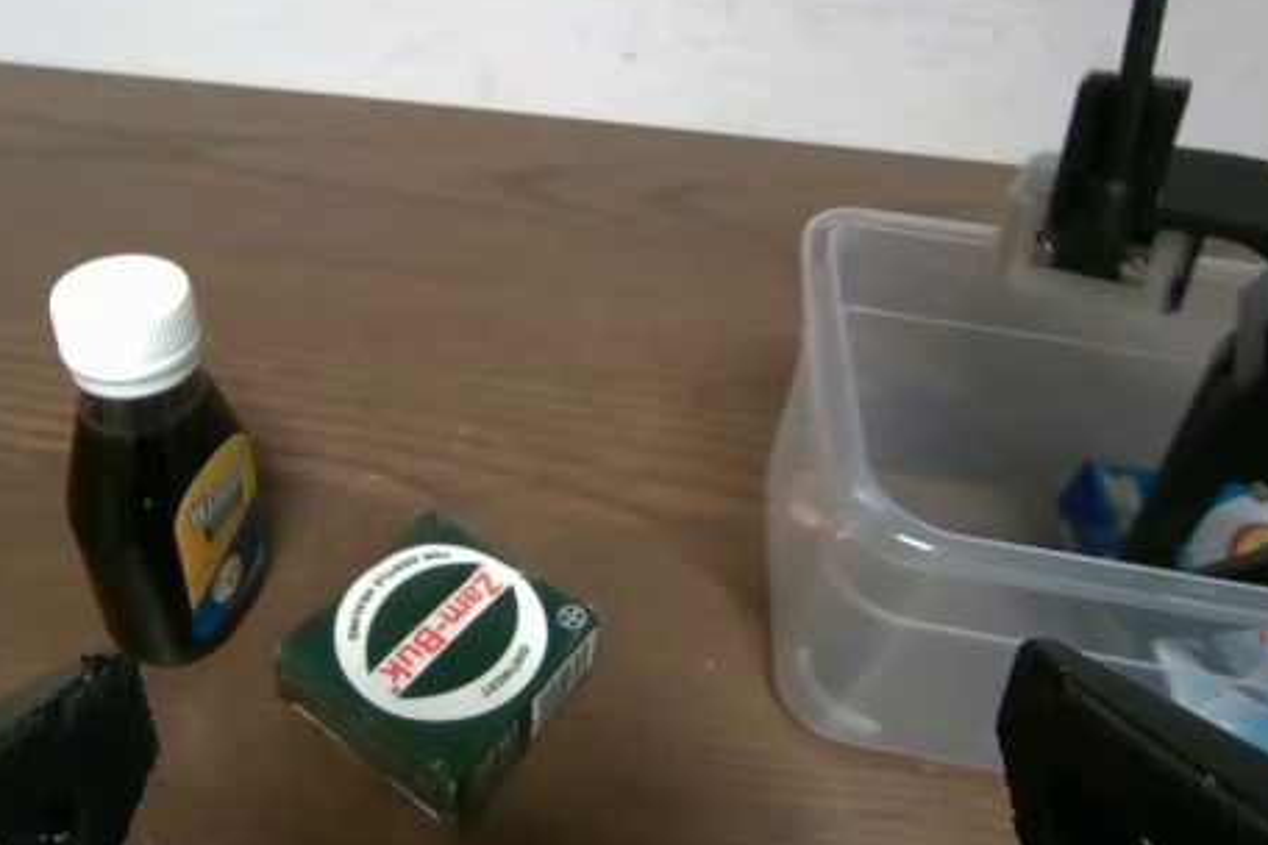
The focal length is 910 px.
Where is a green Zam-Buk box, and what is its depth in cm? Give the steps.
Location: (432, 668)
Edges: (352, 584), (539, 733)
Size in pixels = √((539 - 352)² + (733 - 584)²) = 239 px
True size ≈ 6.4 cm
Distance from the camera = focal length × true size / size in pixels = 910 × 6.4 / 239 = 24.4 cm
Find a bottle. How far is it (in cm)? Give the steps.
Location: (168, 504)
Edges: (68, 480), (245, 433)
Size in pixels = √((245 - 68)² + (480 - 433)²) = 183 px
True size ≈ 4.3 cm
Distance from the camera = focal length × true size / size in pixels = 910 × 4.3 / 183 = 21.4 cm
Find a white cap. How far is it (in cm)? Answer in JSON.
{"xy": [118, 301], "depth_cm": 20.1}
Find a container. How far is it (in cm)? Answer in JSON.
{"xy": [982, 379], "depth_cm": 31.7}
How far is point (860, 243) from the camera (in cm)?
28.6
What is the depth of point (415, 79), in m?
0.57
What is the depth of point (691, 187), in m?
0.52
